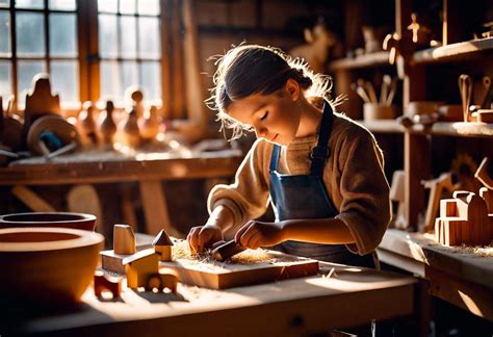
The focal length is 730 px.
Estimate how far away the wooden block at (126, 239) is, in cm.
207.6
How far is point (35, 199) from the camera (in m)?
3.961
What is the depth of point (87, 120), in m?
4.266
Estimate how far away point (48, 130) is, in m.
4.039
